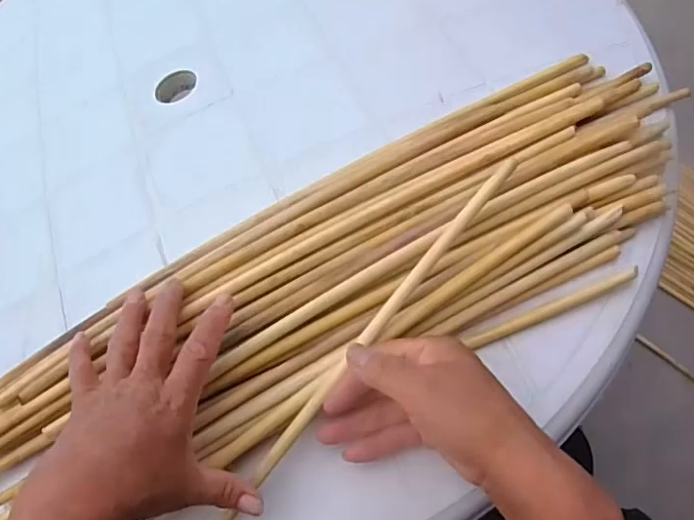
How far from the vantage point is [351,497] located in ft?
1.196

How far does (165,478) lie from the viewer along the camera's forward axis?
0.957 feet

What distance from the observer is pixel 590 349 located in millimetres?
382

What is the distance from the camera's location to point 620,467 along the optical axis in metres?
1.049

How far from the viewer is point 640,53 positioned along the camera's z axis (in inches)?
19.99

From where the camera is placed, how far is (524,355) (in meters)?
0.385

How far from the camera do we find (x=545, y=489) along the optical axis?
274mm

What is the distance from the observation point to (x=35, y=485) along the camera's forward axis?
25.3cm

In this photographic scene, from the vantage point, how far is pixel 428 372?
311mm
